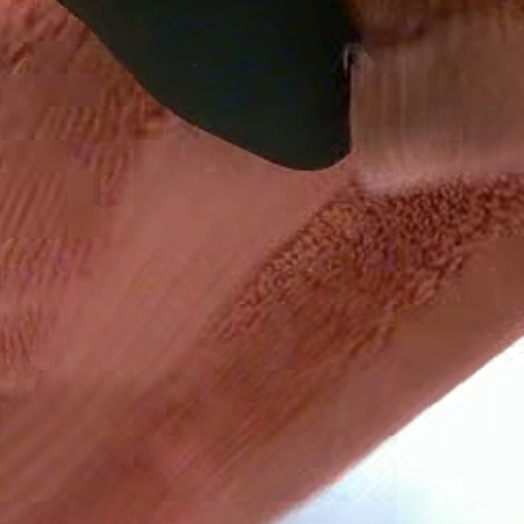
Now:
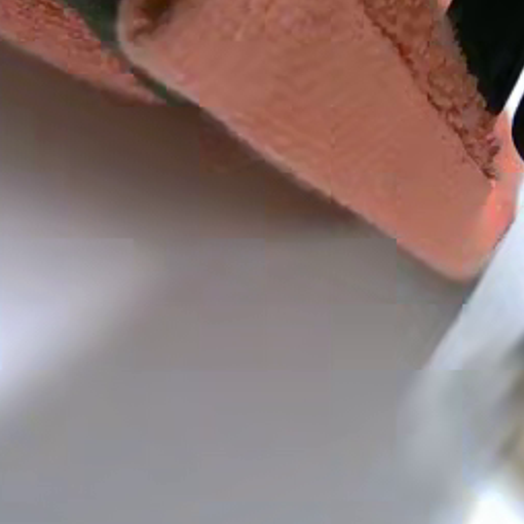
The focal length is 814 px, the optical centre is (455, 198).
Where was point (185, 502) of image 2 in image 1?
out of view
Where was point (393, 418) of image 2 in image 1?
out of view
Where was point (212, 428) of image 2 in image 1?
out of view
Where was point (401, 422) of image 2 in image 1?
out of view
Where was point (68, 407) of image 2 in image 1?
out of view
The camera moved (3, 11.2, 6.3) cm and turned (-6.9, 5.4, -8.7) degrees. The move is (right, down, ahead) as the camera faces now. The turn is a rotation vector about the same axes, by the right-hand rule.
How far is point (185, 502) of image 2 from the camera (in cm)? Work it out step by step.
In image 1: out of view, so can't triangulate
Estimated depth ≈ 16.2 cm
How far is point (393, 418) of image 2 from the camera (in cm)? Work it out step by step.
In image 1: out of view, so can't triangulate
Estimated depth ≈ 21.6 cm
